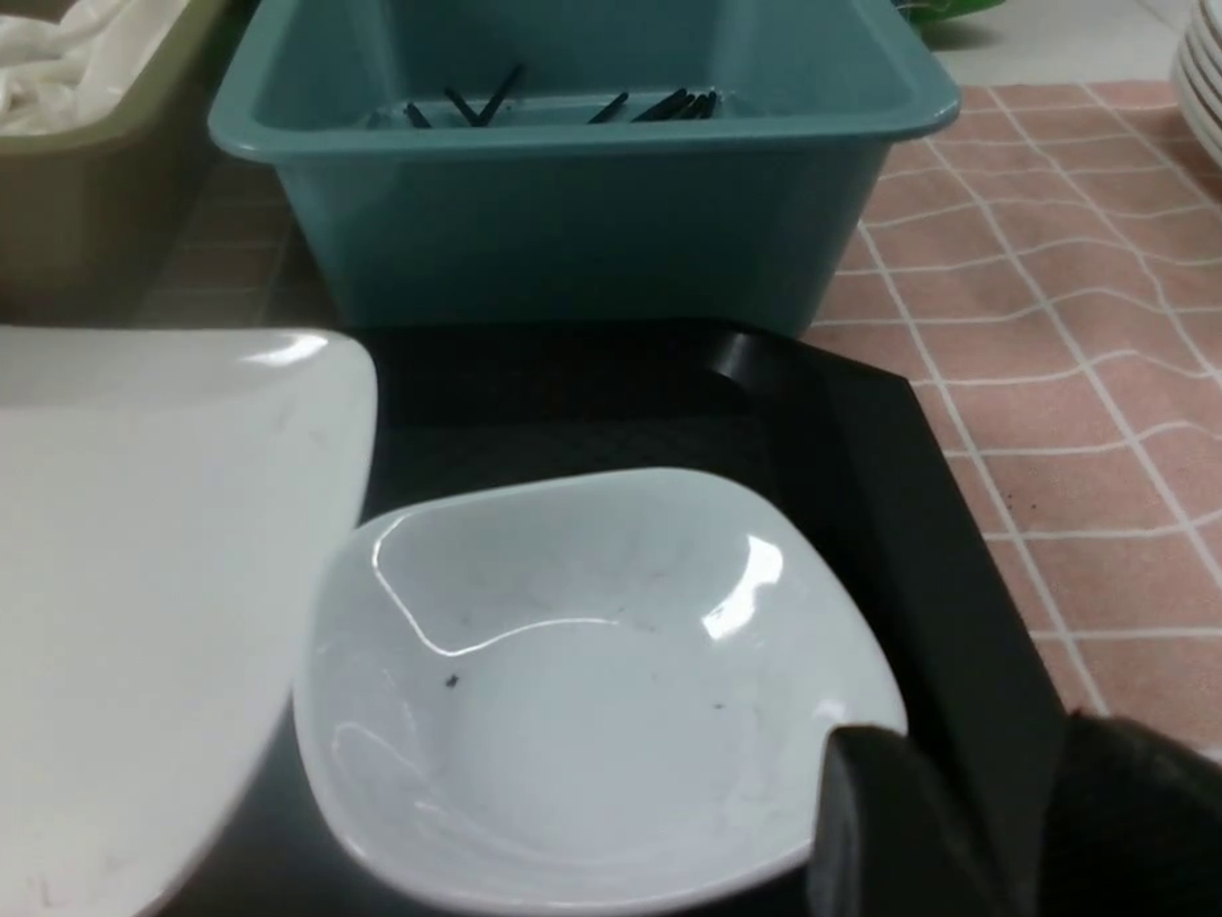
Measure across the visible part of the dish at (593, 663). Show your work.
Physical span ≈ 13.0 cm
Edges: (301, 747), (880, 651)
Span in pixels = √((880 - 301)² + (747 - 651)²) = 587 px
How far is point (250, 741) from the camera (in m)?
0.274
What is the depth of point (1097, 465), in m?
0.368
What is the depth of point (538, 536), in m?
0.318
